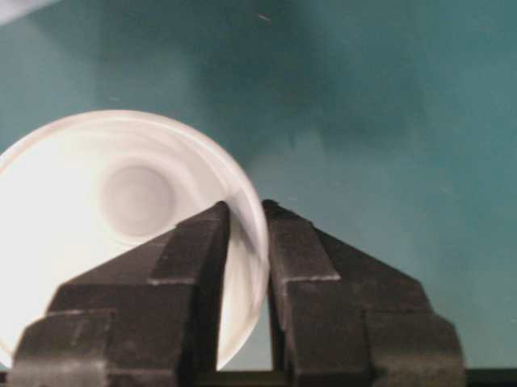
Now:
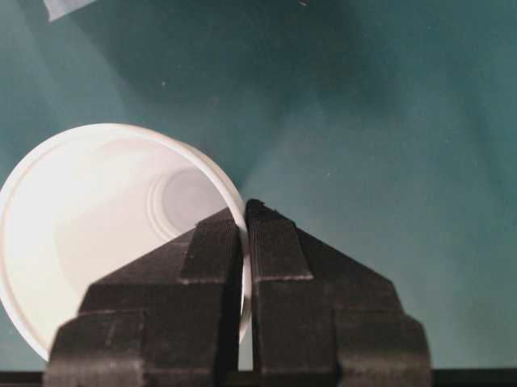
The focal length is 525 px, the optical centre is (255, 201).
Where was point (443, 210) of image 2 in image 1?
[415, 233]
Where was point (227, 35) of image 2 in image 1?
[186, 42]
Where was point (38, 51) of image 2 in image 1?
out of view
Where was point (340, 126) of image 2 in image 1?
[307, 144]
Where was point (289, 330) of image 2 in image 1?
on the gripper
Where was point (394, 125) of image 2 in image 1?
[364, 143]
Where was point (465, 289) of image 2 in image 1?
hidden
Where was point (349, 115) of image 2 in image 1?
[317, 132]
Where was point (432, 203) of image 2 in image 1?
[403, 226]
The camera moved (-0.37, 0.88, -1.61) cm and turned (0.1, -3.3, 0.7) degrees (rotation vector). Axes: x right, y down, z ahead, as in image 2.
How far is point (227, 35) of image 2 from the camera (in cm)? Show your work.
Same point in image 1: (186, 42)
Lens distortion: small
With the camera's turn undone = (186, 42) rotated by (-0.1, 3.3, -0.7) degrees = (215, 45)
Shift in x = 215 - 227 = -12 px
Pixels from centre = 215 - 255 = -40 px
Depth = (focal length * move right - pixels from centre * move ahead) / shift = (525 * (-0.37) - (-40) * (-1.61)) / (-12) = (-194.25 - 64.4) / (-12) = -258.65 / (-12) = 21.6 cm
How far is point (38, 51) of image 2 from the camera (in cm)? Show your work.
Same point in image 1: out of view, so can't triangulate
Depth by eye ~ 21.5 cm
